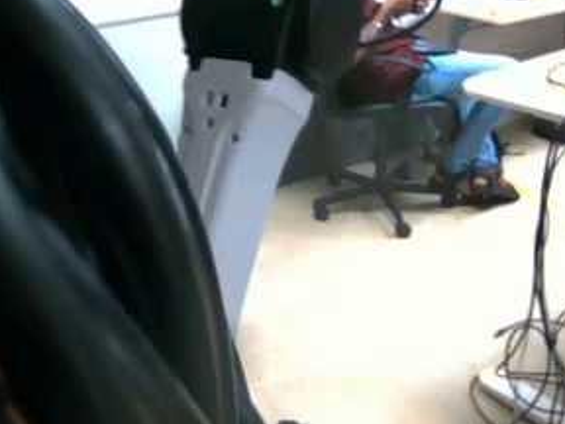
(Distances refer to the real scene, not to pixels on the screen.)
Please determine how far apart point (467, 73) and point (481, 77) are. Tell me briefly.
Between point (467, 73) and point (481, 77), the distance is 0.83 m.
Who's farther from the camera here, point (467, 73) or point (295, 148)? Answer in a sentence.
Of point (467, 73) and point (295, 148), the more distant from the viewpoint is point (295, 148).
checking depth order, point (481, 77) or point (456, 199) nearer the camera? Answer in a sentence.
Checking point (481, 77) against point (456, 199), the one with less depth is point (481, 77).
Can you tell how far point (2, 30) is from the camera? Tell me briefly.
In camera coordinates, point (2, 30) has a depth of 0.07 m.
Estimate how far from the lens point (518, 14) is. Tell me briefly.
The camera is separated from point (518, 14) by 2.50 m.
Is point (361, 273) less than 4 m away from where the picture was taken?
Yes
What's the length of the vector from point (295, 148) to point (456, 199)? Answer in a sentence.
Measured in 3D, the distance from point (295, 148) to point (456, 199) is 0.72 m.
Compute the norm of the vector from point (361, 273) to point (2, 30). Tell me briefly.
The estimated distance from point (2, 30) to point (361, 273) is 2.26 m.
